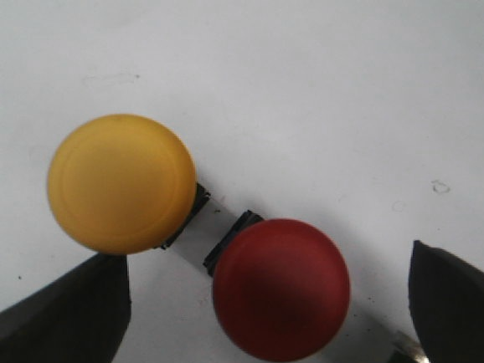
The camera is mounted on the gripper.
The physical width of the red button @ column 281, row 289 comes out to 3.8 centimeters.
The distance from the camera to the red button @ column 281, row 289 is 11.1 centimeters.
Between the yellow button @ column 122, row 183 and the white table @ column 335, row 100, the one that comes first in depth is the yellow button.
